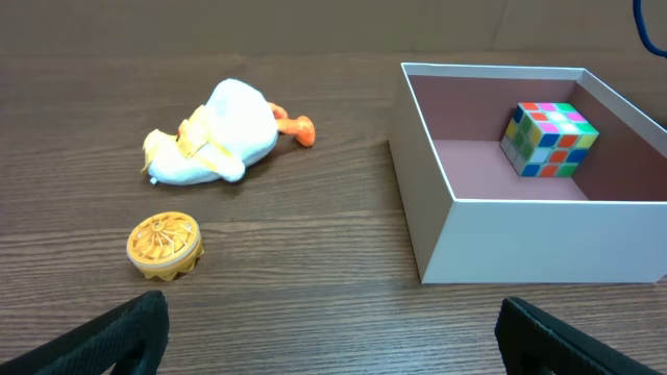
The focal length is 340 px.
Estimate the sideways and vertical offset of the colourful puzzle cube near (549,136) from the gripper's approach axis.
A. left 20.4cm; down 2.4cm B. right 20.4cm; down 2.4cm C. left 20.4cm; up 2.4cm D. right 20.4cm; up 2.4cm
B
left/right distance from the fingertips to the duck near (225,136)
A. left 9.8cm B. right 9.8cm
A
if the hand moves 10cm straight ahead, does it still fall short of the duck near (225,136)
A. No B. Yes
B
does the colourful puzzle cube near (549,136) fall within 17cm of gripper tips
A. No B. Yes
A
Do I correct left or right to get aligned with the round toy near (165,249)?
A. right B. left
B
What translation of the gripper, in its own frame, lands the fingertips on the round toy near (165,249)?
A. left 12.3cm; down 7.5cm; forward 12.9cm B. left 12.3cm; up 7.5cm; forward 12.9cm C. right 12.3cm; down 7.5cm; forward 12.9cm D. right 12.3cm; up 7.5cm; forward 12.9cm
A
